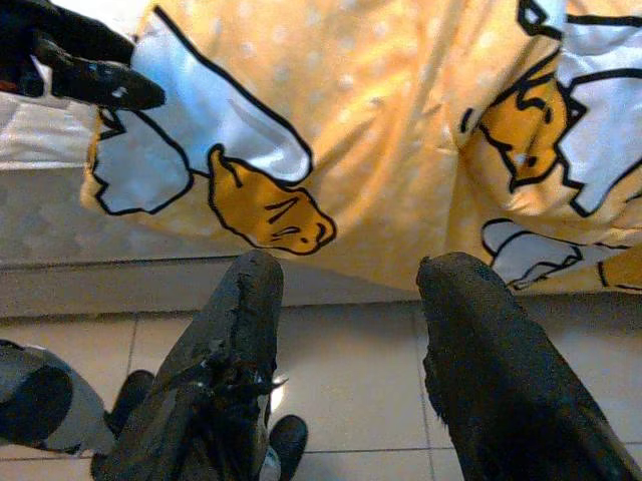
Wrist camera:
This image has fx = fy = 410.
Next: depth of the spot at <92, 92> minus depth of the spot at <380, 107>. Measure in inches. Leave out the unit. -2.5
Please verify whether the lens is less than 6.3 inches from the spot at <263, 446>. yes
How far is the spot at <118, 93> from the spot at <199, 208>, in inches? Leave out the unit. 6.2
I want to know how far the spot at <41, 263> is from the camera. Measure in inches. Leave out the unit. 23.0
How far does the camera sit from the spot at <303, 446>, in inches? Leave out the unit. 28.1
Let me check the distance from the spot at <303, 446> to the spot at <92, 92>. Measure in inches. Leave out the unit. 25.9
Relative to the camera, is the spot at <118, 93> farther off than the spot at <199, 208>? no
